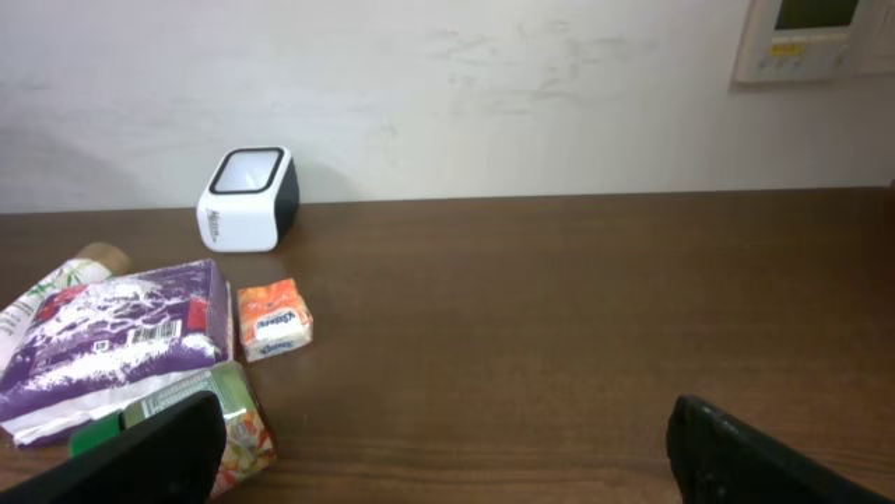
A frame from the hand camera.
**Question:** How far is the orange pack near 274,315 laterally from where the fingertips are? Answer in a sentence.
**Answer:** Centering the tool tip on the orange pack near 274,315 calls for a sideways translation of 0.139 meters to the left.

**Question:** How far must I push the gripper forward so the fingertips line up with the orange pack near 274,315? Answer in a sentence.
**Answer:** The fingertips would draw even with the orange pack near 274,315 after a forward move of 0.241 meters.

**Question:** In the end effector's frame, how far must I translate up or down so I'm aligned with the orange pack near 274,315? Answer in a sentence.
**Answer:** The TCP, moving up or down in the tool frame to center on the orange pack near 274,315, needs to go 0.130 meters down.

